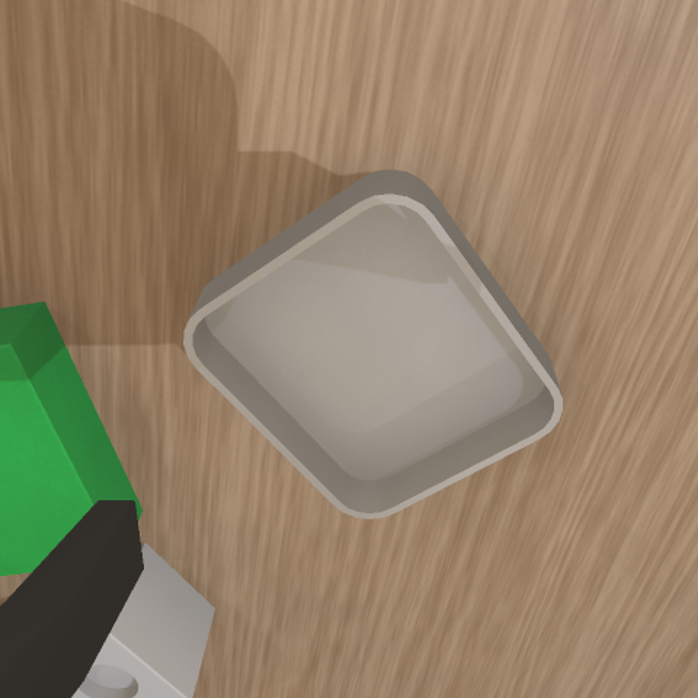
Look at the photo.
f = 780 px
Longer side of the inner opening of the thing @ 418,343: 0.069 metres
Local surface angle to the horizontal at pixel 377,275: 0°
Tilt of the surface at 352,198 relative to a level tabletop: 89°
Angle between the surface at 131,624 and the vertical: 0°
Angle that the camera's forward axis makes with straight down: 32°
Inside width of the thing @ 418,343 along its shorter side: 0.061 metres
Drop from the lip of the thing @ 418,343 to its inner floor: 0.012 metres
